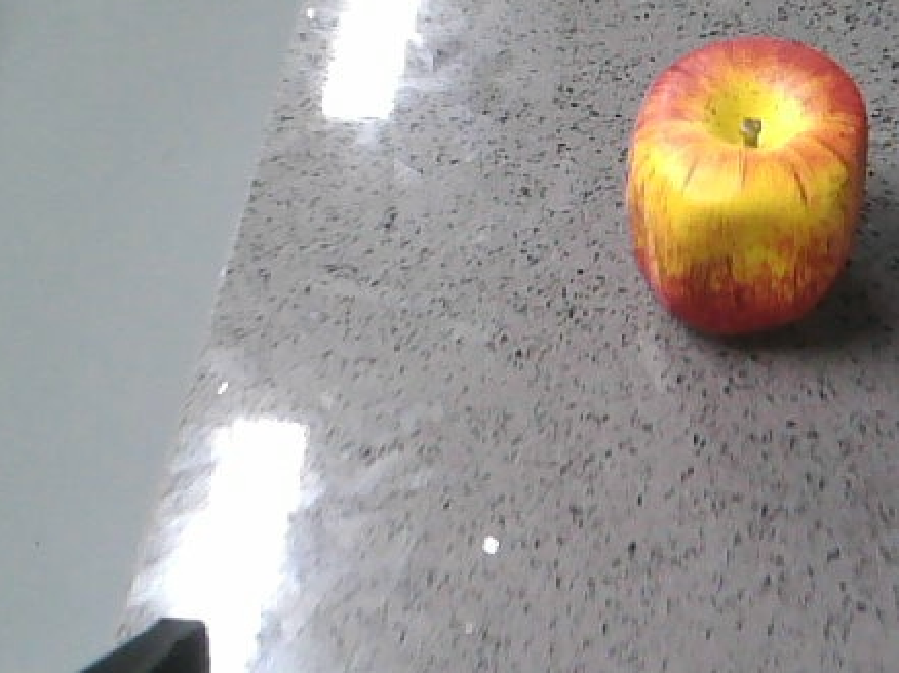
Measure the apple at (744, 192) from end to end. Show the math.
Actual size: about 8.0 cm
Edge pixels: (736, 332), (754, 37)
Apparent size = sqrt((754 - 736)^2 + (332 - 37)^2) = 296 px
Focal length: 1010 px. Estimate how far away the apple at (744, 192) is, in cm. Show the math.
Depth = focal length * actual size / apparent size = 1010 * 8.0 / 296 = 27.3 cm
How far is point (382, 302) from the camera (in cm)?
33.2
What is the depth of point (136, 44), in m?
1.55
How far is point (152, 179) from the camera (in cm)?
147.9
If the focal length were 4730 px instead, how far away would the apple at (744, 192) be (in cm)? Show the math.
Depth = focal length * actual size / apparent size = 4730 * 8.0 / 296 = 127.8 cm
